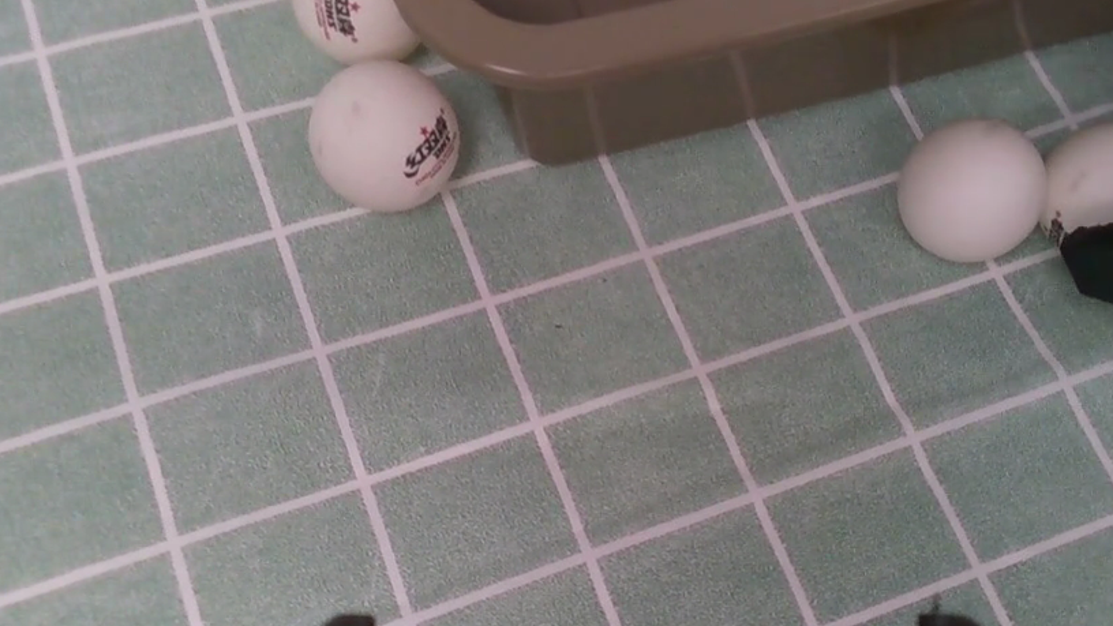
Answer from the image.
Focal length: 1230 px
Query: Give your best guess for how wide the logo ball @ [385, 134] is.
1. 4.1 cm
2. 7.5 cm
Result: 1. 4.1 cm
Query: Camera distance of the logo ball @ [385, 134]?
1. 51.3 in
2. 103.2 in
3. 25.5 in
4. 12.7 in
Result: 4. 12.7 in
